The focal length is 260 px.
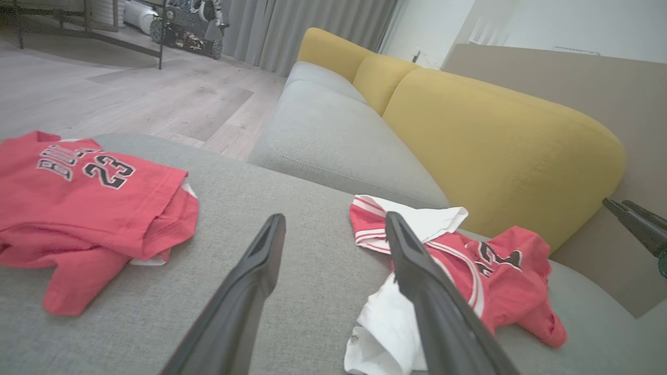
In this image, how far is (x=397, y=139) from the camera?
1024mm

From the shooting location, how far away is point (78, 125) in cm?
92.2

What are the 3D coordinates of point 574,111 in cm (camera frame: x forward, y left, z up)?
(60.2, -59.2, 21.6)

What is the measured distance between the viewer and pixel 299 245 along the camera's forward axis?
0.284 meters

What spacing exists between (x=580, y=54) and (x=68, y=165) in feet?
4.417

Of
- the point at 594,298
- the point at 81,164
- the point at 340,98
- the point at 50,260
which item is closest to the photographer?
the point at 50,260

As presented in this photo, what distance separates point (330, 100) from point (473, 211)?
75.4 centimetres

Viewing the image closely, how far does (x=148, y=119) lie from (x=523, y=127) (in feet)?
4.753

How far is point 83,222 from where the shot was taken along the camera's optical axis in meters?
0.175

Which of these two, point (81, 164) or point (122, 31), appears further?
point (122, 31)

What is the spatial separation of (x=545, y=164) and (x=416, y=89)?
2.686 ft

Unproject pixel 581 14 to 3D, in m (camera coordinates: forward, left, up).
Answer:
(1.121, -1.172, 0.879)

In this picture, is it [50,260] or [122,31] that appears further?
[122,31]

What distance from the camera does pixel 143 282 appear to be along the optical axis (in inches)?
7.56

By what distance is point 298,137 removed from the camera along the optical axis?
0.641 meters

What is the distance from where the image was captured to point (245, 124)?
151.6 centimetres

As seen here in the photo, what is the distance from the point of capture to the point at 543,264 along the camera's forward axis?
1.239 ft

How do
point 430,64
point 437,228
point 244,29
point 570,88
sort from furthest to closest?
point 244,29 → point 430,64 → point 570,88 → point 437,228

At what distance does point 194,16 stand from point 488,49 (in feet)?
9.257

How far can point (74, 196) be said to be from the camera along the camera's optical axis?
19.0cm

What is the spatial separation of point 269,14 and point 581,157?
3516mm

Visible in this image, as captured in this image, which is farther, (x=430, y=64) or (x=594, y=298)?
(x=430, y=64)

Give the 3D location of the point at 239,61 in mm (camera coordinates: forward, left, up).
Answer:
(3196, 1193, 1755)
